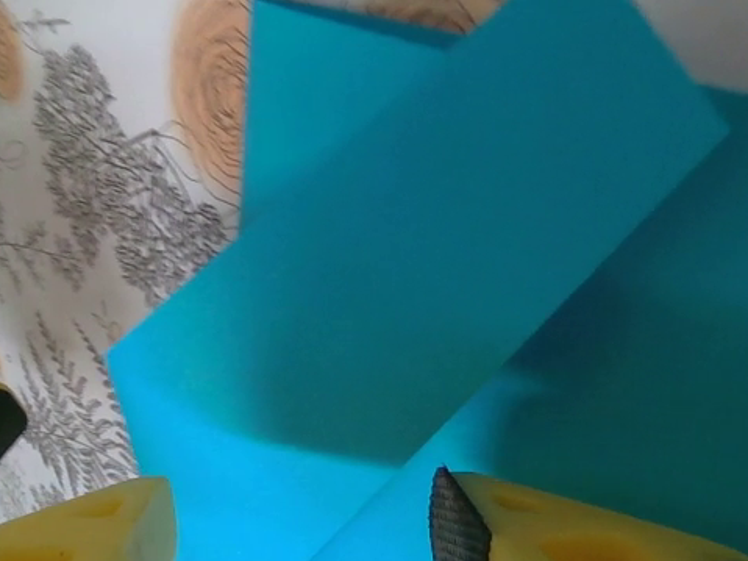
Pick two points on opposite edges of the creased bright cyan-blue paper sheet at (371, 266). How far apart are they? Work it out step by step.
True size ≈ 3.5 cm
Edges: (297, 190), (483, 382)
Size in the image = √((483 - 297)² + (382 - 190)²) = 267 px
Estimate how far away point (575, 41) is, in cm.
6.6
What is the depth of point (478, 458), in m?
0.098
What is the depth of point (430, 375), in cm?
8.1
